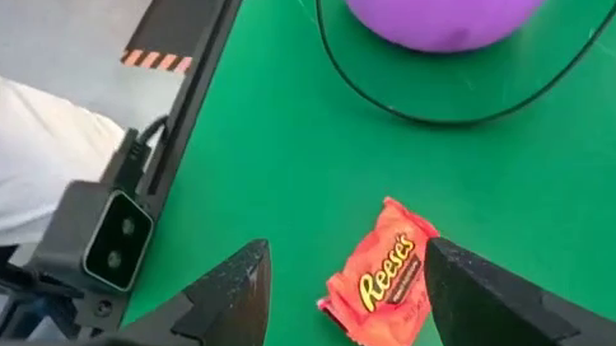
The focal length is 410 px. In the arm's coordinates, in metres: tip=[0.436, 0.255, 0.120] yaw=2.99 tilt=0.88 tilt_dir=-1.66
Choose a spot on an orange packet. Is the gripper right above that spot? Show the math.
Orange packet: pixel (377, 303)
Where the gripper would land: (343, 333)
Gap right in the picture ≈ 0.017 m
Gap up in the picture ≈ 0.015 m
Picture right, in the arm's axes = (cos(yaw), sin(yaw)) = (cos(2.99), sin(2.99)) = (-0.989, 0.151)
Picture up, in the arm's axes = (-sin(yaw), cos(yaw)) = (-0.151, -0.989)
Move = gap right × picture right + gap up × picture up = 0.017 × (-0.989, 0.151) + 0.015 × (-0.151, -0.989) = (-0.019, -0.012) m
Target = tip + move = (0.436, 0.255) + (-0.019, -0.012) = (0.417, 0.243) m
Distance to move = √((-0.019)² + (-0.012)²) = 0.022 m
Lined up (within 0.02 m)? 0.022 ≥ 0.02, so no
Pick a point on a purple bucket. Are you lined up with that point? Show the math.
Purple bucket: pixel (439, 9)
Where the gripper would land: (343, 333)
Gap right in the picture ≈ 0.065 m
Gap up in the picture ≈ 0.178 m
Picture right, in the arm's axes = (cos(yaw), sin(yaw)) = (cos(2.99), sin(2.99)) = (-0.989, 0.151)
Picture up, in the arm's axes = (-sin(yaw), cos(yaw)) = (-0.151, -0.989)
Move = gap right × picture right + gap up × picture up = 0.065 × (-0.989, 0.151) + 0.178 × (-0.151, -0.989) = (-0.091, -0.166) m
Target = tip + move = (0.436, 0.255) + (-0.091, -0.166) = (0.345, 0.089) m
Distance to move = √((-0.091)² + (-0.166)²) = 0.189 m
Lined up (within 0.02 m)? 0.189 ≥ 0.02, so no
